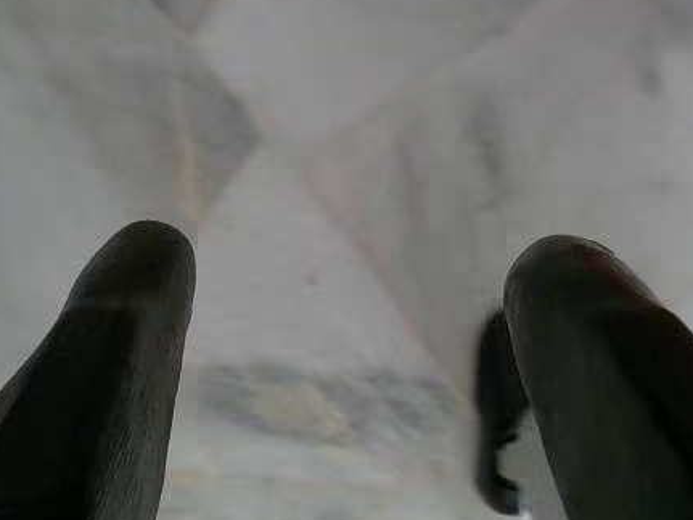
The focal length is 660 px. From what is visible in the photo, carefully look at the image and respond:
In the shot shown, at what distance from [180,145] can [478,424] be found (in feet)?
1.383

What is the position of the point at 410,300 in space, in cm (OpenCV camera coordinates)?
(6.3, 4.0, 67.1)

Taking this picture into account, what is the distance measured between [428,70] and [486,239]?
7.21 inches

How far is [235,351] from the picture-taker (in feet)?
2.230

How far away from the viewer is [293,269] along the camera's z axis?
2.222 ft

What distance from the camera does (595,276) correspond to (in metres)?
0.089

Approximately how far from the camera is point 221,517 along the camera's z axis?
0.679m

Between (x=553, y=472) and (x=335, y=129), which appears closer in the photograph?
(x=553, y=472)

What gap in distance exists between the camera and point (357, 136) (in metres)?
0.676

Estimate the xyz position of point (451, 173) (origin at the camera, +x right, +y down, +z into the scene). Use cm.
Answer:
(10.5, -8.9, 67.1)

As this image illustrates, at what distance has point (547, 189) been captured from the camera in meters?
0.667

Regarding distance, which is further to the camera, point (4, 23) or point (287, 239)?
point (4, 23)

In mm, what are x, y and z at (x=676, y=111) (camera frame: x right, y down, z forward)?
(324, -147, 662)

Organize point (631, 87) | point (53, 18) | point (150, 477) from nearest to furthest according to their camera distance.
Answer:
point (150, 477), point (631, 87), point (53, 18)

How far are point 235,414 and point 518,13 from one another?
1.658 feet

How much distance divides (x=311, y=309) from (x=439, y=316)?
0.429ft

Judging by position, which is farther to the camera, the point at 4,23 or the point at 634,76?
the point at 4,23

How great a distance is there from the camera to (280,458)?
0.676 m

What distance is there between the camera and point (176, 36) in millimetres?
698

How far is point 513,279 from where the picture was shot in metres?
0.107

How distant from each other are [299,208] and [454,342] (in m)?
0.207

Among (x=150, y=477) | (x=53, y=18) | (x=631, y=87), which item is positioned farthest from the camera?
(x=53, y=18)

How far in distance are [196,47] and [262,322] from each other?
0.304 meters
